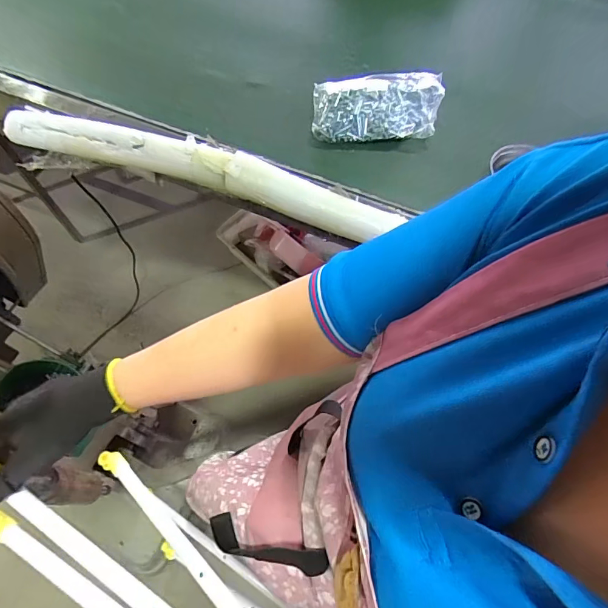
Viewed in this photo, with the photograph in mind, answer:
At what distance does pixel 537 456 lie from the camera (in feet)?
0.574

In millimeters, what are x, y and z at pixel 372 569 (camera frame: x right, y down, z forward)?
(39, 152, 230)

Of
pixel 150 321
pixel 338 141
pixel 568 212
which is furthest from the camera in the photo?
pixel 150 321

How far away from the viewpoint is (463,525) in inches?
7.47

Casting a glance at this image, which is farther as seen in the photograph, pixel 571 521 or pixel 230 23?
pixel 230 23

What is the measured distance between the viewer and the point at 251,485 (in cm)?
66.6

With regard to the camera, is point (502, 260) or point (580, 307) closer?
point (580, 307)

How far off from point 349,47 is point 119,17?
27.54 inches

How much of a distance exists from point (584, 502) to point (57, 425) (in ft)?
1.261

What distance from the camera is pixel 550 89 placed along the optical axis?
1.146 meters

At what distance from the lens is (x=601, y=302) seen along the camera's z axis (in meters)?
0.179

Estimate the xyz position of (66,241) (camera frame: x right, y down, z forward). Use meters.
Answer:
(-1.013, -0.265, 1.715)

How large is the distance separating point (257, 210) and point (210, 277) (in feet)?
2.918

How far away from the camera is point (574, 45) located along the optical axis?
3.595ft

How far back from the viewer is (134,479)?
1.629 ft

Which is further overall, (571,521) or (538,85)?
(538,85)

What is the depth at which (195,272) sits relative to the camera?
5.697 feet

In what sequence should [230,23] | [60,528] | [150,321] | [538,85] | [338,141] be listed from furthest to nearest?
[150,321], [538,85], [230,23], [338,141], [60,528]

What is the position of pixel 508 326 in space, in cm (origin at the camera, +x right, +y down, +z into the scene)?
(10.3, 1.2, 20.4)

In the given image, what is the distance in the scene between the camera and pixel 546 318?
0.631 ft

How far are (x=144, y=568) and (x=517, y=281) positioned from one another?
1.389 metres

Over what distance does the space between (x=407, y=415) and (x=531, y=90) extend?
4.222 ft

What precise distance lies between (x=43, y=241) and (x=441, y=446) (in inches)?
74.81
